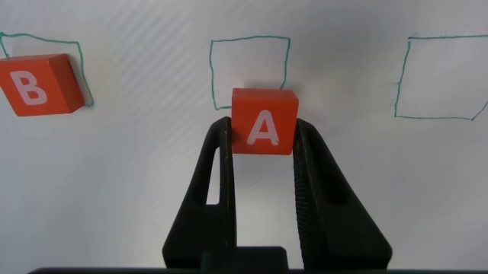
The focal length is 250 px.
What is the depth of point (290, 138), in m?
0.113
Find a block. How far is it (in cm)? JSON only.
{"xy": [264, 107], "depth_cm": 10.8}
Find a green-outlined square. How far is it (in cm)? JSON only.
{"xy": [256, 36], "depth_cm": 12.6}
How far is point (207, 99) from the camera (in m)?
0.142
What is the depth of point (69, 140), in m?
0.154
